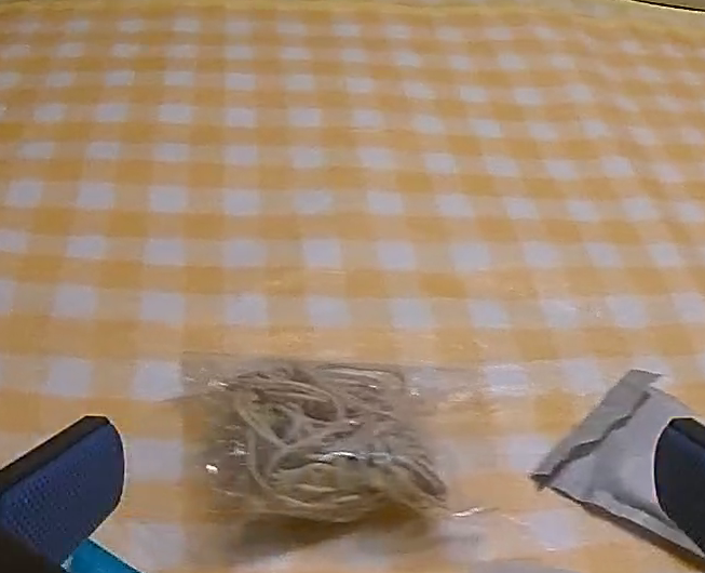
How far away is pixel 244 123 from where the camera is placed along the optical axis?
472 mm

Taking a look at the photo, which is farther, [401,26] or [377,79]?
[401,26]

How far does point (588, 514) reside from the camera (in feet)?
1.04

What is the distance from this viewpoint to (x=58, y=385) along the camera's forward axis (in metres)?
0.32

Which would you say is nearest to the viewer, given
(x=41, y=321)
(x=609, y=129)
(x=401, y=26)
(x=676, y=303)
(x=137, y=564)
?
(x=137, y=564)

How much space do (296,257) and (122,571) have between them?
186mm

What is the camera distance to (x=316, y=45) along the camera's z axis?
547mm

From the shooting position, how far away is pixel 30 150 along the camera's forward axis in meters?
0.43

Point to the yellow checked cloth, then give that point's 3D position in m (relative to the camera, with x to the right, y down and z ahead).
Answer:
(392,151), at (0.023, -0.079, 0.473)

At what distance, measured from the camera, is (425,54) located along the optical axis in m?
0.56

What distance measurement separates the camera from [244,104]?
0.49m

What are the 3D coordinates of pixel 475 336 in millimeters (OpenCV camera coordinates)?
(58, 24, 380)

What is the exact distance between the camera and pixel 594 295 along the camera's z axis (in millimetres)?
408

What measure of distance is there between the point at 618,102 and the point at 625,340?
0.746ft

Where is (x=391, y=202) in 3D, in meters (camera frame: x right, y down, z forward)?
(0.021, -0.046, 0.440)

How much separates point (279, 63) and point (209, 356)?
0.830ft

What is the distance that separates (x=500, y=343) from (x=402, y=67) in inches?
9.61
